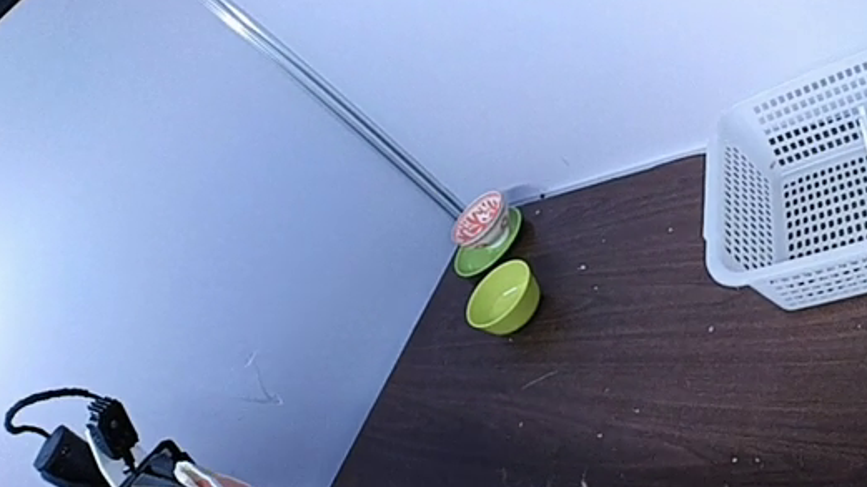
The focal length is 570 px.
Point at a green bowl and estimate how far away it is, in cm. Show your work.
Pixel: (506, 296)
Opposite edges: (477, 327), (532, 273)
Span in the image = sqrt((532 - 477)^2 + (327 - 273)^2) = 77 px
Real span ≈ 10.7 cm
Depth = focal length * real span / span in the image = 570 * 10.7 / 77 = 79.2 cm
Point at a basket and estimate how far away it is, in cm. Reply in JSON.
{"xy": [797, 233], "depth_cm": 50.1}
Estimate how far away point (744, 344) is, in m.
0.489
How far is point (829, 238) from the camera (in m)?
0.463
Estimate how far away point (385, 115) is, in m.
1.012
